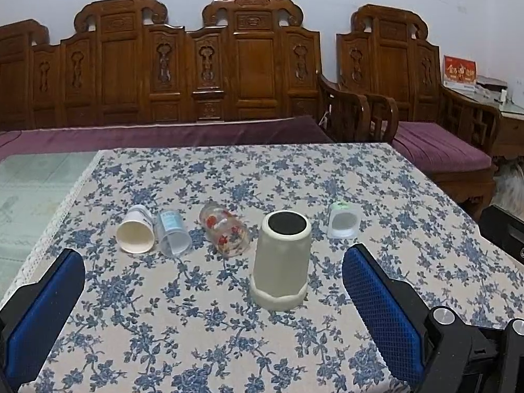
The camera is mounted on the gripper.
In terms of width, is the pale grey-green cup at (281, 262) smaller than 1.3 inches? Nope.
Which way, left or right, should the white paper cup at (137, 231) be dragged across the image to reach the pale grey-green cup at (281, 262)? right
